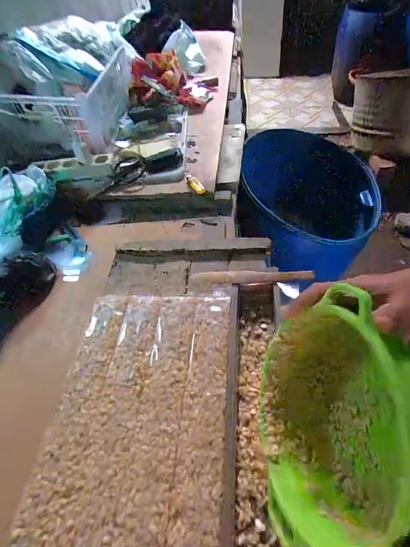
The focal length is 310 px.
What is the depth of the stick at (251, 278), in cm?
56.9
